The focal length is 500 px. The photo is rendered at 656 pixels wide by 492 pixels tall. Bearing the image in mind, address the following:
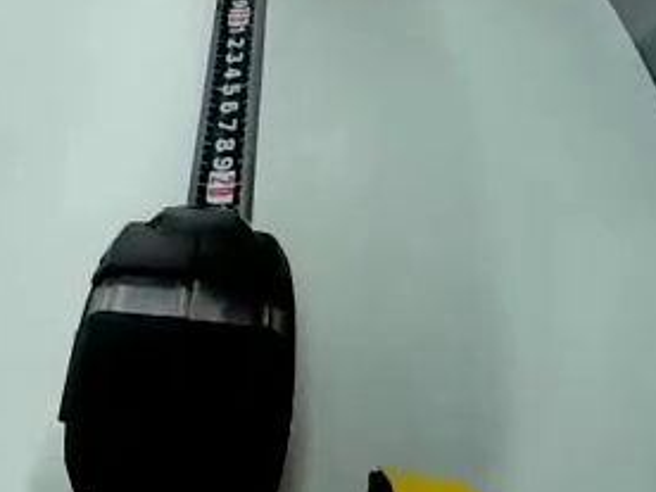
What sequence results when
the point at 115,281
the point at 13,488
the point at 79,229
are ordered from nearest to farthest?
the point at 115,281 < the point at 13,488 < the point at 79,229

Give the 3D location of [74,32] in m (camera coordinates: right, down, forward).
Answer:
(-0.125, -0.112, 0.219)

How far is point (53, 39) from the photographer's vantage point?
21.4 cm

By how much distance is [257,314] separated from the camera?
92mm

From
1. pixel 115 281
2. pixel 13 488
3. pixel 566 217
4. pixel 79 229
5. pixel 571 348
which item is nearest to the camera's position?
pixel 115 281

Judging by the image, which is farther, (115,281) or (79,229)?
(79,229)

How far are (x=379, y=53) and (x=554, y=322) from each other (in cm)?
15.7

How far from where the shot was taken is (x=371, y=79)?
24.2 cm

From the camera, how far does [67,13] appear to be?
0.734 ft

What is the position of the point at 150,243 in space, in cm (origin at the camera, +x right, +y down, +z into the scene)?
(-3.5, 0.0, 9.5)

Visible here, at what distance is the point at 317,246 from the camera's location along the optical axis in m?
0.196

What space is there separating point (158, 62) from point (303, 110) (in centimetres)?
7.3

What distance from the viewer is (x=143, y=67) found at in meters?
0.216

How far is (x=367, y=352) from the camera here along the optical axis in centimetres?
18.3

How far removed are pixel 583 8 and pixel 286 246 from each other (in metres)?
0.333

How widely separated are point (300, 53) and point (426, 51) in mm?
74

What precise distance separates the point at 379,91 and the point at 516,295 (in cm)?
11.5

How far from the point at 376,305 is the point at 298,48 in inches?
5.28

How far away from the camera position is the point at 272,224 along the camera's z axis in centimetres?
19.6

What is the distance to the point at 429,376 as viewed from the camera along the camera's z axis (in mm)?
185

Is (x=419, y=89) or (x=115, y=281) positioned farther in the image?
(x=419, y=89)

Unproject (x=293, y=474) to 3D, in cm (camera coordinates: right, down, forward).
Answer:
(-0.8, 7.7, 15.9)

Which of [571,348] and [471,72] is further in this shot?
[471,72]
